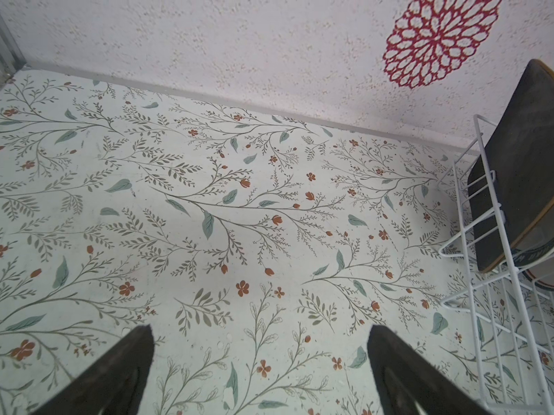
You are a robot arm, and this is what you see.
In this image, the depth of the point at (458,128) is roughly 585 mm.
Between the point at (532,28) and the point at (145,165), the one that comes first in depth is the point at (145,165).
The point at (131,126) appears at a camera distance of 360 mm.
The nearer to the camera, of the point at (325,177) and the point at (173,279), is the point at (173,279).
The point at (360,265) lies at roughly 338 mm from the camera.
